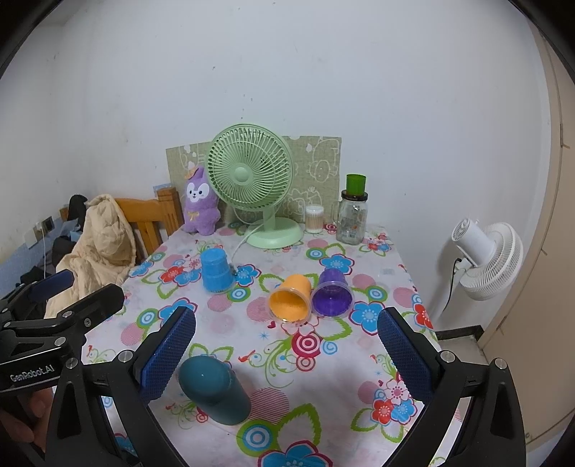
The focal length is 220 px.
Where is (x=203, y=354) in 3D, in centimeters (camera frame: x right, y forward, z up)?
(-13.5, 31.4, -17.7)

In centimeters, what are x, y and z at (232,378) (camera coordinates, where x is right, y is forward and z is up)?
(-5.3, 18.7, -13.1)

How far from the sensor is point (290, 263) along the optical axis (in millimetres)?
536

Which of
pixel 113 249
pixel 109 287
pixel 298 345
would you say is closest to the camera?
pixel 109 287

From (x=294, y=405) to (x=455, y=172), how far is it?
0.817m

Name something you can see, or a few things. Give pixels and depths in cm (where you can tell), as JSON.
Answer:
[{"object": "purple cup", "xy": [332, 293], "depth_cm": 42.8}, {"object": "orange cup", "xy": [291, 298]}, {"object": "light blue cup", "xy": [215, 270], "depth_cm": 42.0}]

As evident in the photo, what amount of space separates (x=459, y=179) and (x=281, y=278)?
0.703 m

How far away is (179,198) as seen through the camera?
2.457 ft

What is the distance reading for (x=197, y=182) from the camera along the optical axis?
25.67 inches

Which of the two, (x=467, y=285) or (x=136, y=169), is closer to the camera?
(x=467, y=285)

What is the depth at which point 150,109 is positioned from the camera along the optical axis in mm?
581

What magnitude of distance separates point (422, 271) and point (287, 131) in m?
0.734

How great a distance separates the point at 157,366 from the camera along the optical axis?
6.5 centimetres

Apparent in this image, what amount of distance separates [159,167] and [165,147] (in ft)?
0.279

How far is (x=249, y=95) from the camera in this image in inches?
21.86

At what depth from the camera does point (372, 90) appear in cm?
50.2

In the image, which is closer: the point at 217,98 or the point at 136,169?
the point at 217,98

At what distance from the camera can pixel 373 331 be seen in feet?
1.125
